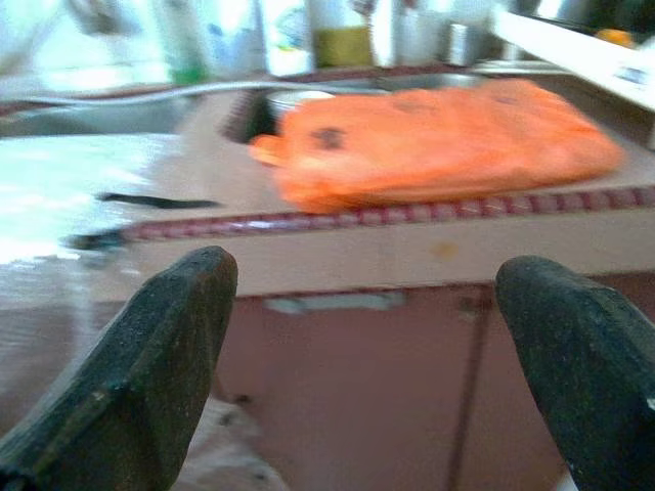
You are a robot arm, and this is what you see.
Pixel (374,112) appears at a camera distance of 37 cm.
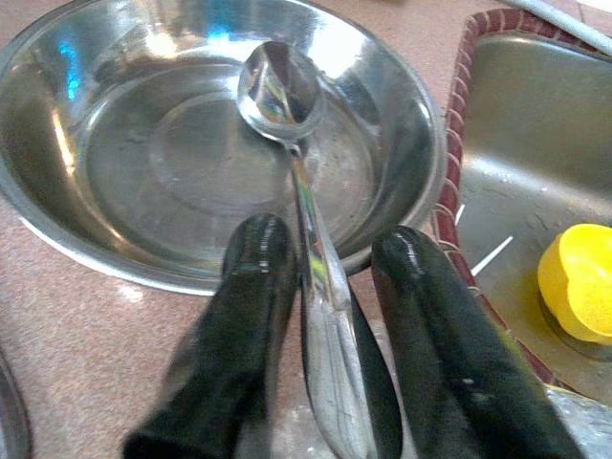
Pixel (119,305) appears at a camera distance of 13 cm.
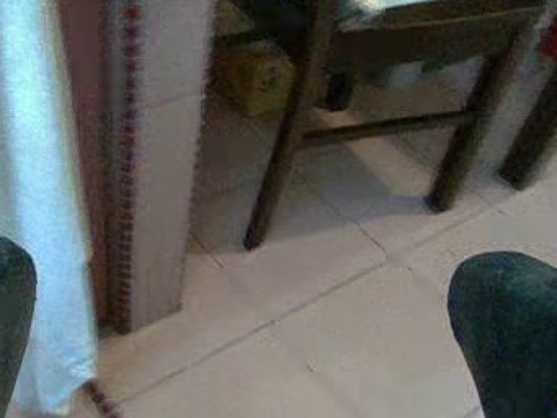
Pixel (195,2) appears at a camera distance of 66 cm.
